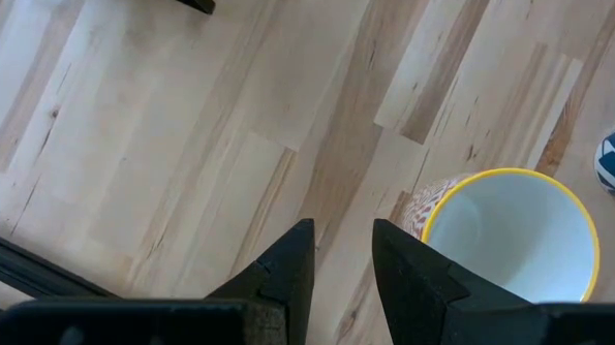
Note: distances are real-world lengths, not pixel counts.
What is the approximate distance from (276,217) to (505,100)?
0.206 meters

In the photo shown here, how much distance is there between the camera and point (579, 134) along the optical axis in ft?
0.839

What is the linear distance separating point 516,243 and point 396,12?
8.14 inches

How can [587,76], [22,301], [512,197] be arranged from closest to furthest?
1. [512,197]
2. [587,76]
3. [22,301]

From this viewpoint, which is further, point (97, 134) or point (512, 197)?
point (97, 134)

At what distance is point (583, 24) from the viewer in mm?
259

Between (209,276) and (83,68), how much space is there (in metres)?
0.205

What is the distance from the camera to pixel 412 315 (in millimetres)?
73

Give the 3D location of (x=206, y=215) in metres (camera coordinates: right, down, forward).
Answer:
(-0.083, 0.035, 0.276)

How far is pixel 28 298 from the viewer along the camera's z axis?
283mm

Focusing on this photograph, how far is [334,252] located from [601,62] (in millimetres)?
260

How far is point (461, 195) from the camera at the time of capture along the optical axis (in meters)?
0.260

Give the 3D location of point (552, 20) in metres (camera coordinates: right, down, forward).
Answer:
(0.196, -0.122, 0.261)

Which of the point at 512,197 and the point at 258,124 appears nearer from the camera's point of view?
the point at 512,197

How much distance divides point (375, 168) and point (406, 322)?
196 millimetres

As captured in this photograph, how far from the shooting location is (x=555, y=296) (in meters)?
0.169

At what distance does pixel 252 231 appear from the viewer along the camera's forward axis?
27.2 centimetres

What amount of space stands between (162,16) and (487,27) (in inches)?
10.51

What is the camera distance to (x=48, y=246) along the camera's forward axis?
0.935ft

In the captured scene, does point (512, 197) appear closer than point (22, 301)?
Yes

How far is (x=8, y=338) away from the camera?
0.036 metres

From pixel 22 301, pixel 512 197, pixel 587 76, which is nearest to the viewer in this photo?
pixel 512 197

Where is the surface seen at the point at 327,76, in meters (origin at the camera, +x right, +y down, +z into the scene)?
(0.016, -0.077, 0.272)
